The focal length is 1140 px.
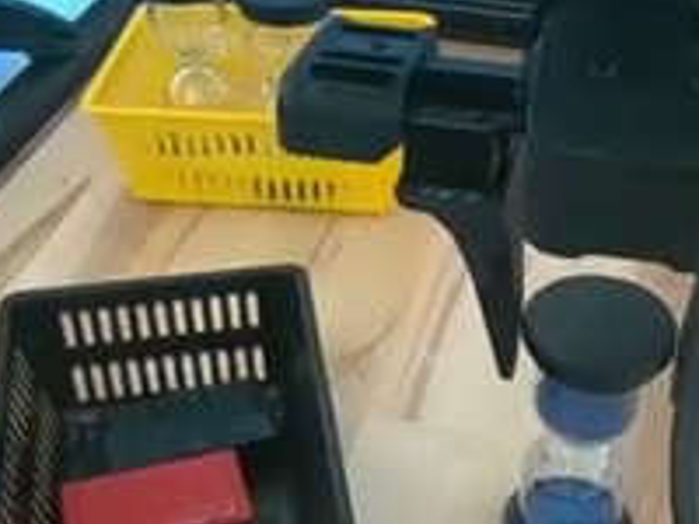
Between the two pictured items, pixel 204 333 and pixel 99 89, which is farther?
pixel 99 89

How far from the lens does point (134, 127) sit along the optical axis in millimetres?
545

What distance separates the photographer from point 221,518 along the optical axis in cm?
38.5

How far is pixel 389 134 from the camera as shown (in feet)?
0.963

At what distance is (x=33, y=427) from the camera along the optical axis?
41.3cm

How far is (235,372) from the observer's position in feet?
1.491

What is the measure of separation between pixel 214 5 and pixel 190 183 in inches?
3.26

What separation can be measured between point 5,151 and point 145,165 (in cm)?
9.3

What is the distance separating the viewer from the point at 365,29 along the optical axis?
31.8 centimetres

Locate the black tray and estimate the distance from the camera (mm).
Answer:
(179, 452), 414 mm

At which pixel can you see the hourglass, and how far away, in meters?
(571, 452), 0.344 meters

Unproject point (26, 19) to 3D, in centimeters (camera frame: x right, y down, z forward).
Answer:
(-17.2, -12.9, 65.4)

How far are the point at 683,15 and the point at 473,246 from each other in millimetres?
97

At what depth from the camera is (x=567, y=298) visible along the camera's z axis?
346 mm

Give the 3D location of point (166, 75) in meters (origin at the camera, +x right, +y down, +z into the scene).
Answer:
(-0.087, -0.089, 0.580)

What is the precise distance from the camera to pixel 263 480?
0.414 metres

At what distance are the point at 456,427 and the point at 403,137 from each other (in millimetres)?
177
